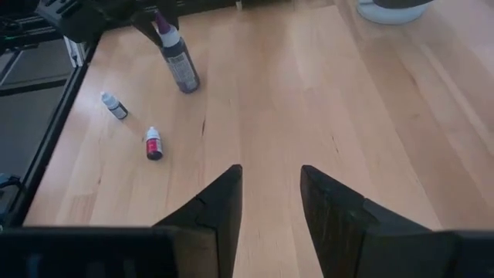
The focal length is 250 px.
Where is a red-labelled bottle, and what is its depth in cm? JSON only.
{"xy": [153, 144], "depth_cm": 32.5}
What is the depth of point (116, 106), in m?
0.364
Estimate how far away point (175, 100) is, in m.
0.384
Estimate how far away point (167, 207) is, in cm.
29.3
